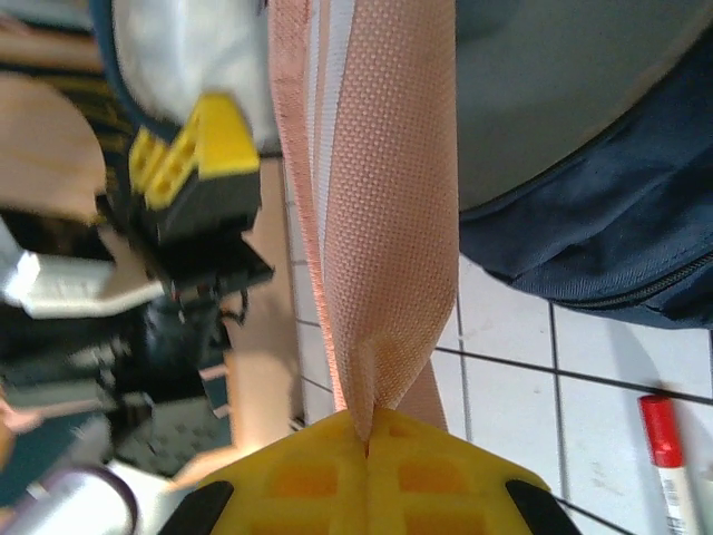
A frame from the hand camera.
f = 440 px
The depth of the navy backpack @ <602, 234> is 0.17 metres.
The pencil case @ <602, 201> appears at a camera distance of 0.16 metres.
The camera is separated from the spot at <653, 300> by 0.18 metres.
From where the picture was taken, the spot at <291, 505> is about 0.06 metres away.
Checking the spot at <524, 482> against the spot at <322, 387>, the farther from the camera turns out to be the spot at <322, 387>.
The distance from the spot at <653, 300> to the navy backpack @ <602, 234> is 0.04 metres.
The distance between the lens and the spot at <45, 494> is 0.32 metres.
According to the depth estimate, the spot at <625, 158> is 0.15 metres from the camera.
